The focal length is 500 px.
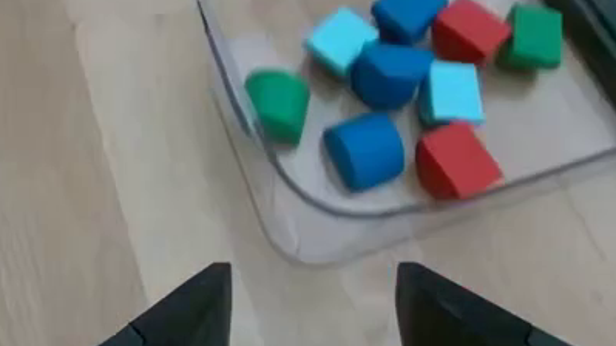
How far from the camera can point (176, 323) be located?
0.238 ft

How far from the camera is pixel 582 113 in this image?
319mm

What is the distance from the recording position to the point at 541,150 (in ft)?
0.995

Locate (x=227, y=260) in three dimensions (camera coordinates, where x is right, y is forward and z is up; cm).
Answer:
(-4.1, 24.8, -4.4)

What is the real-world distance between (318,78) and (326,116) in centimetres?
2.6

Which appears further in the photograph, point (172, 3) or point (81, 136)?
point (172, 3)

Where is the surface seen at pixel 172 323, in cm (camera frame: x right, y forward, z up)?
(-2.0, 7.2, -2.2)

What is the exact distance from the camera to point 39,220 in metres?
0.241

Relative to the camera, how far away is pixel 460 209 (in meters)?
0.280

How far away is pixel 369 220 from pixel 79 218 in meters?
0.151

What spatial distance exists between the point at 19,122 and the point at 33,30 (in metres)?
0.063

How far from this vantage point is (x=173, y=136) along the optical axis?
27.3 cm

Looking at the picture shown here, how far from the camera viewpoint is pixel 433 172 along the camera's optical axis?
0.268 meters

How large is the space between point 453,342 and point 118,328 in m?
0.190

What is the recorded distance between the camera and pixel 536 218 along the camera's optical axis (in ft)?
0.934

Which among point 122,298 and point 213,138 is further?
point 213,138

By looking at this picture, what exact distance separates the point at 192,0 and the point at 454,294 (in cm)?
27.8

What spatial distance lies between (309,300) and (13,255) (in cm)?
14.8

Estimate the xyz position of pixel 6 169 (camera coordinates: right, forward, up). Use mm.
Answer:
(-158, 250, 2)

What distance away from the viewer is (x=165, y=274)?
0.241 metres

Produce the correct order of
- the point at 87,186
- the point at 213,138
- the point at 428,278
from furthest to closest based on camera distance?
the point at 213,138, the point at 87,186, the point at 428,278

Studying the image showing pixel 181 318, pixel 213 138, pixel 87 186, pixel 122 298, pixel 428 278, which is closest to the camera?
pixel 181 318
